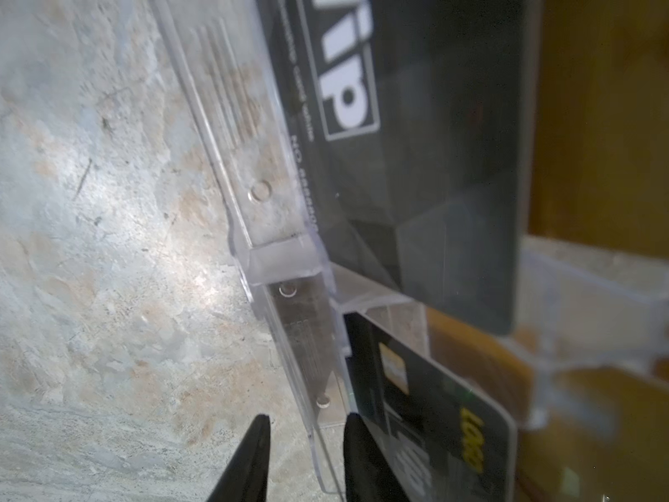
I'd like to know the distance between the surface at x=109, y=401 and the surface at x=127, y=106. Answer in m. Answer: about 0.137 m
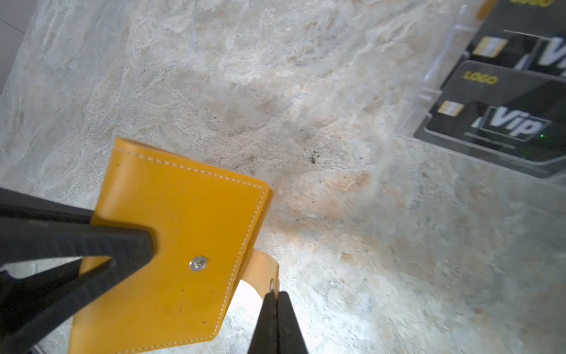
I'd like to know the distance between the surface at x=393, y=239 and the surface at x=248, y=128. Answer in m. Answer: about 0.164 m
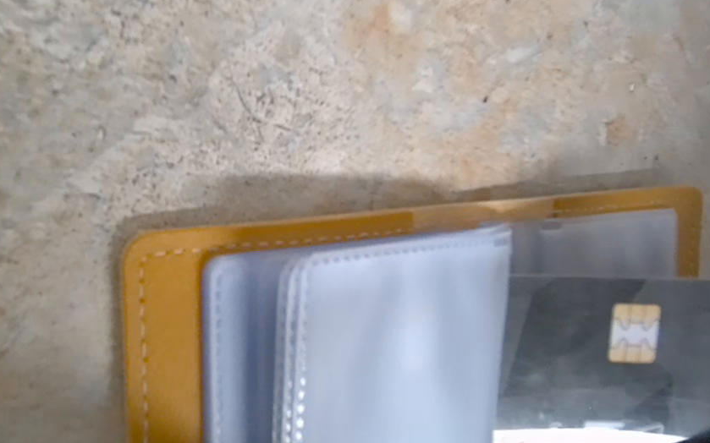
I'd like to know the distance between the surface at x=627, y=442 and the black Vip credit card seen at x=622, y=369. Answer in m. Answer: about 0.014 m
